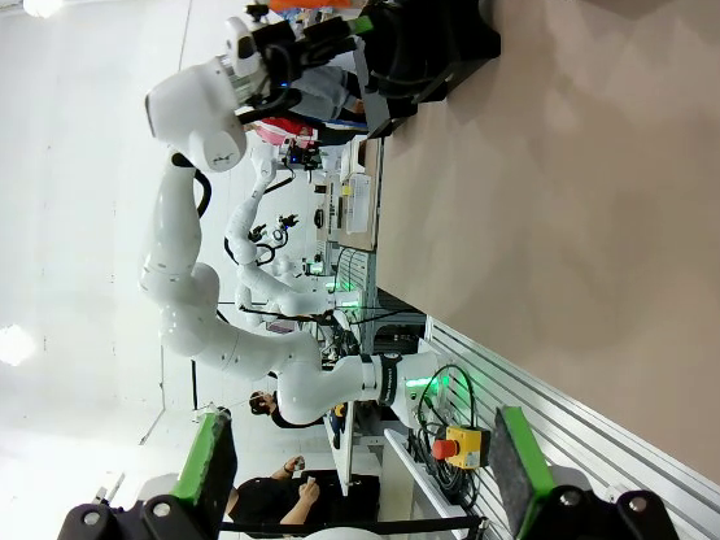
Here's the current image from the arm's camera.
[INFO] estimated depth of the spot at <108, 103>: 4.77m.
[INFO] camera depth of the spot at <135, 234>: 4.88m.
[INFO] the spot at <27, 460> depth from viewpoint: 3.24m.
